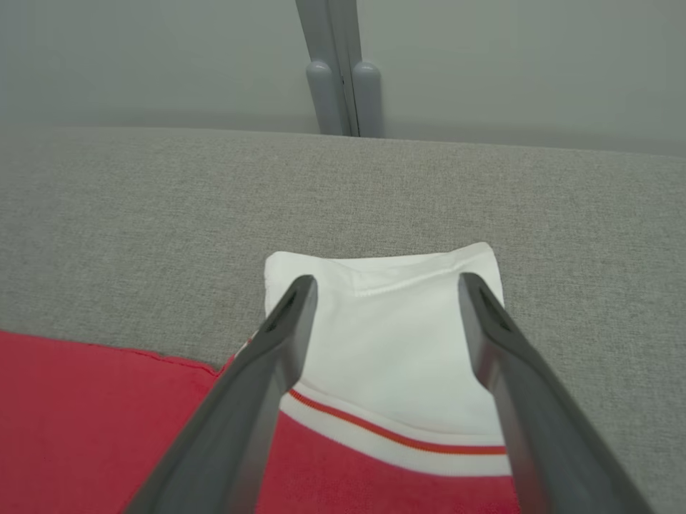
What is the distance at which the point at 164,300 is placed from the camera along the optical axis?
207 millimetres

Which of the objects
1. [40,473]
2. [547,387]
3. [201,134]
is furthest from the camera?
[201,134]

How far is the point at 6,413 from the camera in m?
0.187

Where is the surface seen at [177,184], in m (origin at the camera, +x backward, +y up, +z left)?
(-0.250, 0.050, 0.113)

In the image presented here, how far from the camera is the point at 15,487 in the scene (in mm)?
171

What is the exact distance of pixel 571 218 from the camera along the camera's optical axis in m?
0.210

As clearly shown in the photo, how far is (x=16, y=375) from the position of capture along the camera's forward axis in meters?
0.195

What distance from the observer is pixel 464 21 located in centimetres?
39.5

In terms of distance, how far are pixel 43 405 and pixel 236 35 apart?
1.540 ft

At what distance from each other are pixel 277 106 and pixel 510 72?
0.348 metres

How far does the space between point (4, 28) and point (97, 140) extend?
0.465 meters

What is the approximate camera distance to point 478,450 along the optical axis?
0.156 meters

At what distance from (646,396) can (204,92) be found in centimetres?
64.6

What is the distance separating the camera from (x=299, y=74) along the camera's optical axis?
512 millimetres

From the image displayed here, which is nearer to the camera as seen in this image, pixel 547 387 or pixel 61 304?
pixel 547 387

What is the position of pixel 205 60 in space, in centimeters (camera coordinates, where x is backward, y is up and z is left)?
(-51.9, 28.4, 19.7)

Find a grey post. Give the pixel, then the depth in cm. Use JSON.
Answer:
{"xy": [341, 71], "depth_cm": 49.6}

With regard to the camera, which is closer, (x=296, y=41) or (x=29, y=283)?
(x=29, y=283)
